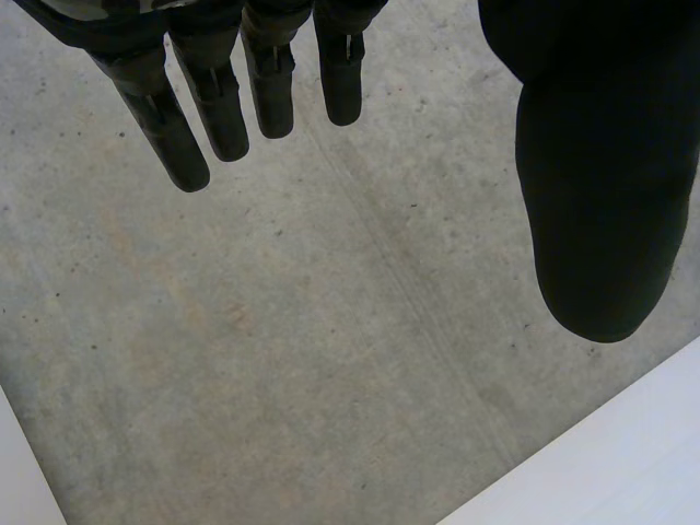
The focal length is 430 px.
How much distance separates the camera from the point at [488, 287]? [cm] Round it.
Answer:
~69 centimeters.
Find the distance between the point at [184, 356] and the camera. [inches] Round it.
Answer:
~24 inches.
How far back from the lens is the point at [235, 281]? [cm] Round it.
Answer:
~64 centimeters.
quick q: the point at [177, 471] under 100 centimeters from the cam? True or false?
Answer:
True.
